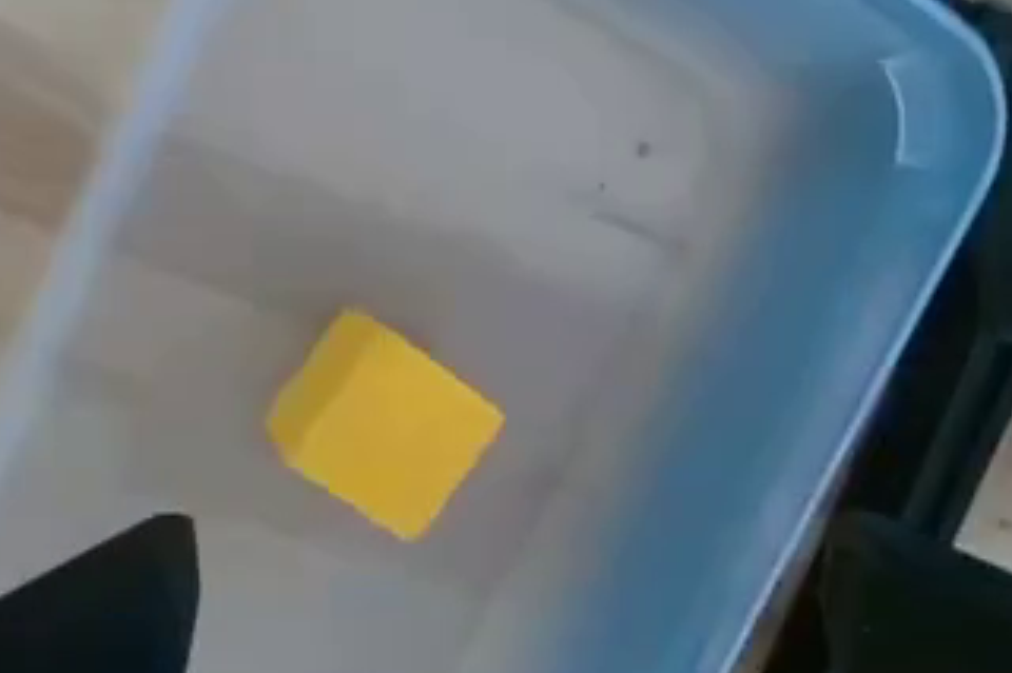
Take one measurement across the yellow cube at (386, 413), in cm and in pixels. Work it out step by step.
Physical span ≈ 3.0 cm
Opposite edges: (330, 493), (429, 354)
Span in pixels = sqrt((429 - 330)^2 + (493 - 354)^2) = 171 px
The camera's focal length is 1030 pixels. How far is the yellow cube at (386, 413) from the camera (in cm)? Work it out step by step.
Distance = focal length * physical span / span in pixels = 1030 * 3.0 / 171 = 18.1 cm
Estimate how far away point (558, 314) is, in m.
0.224
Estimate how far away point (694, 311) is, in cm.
23.2
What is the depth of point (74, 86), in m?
0.185
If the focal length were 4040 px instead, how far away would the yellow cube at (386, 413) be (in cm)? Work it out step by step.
Distance = focal length * physical span / span in pixels = 4040 * 3.0 / 171 = 70.9 cm
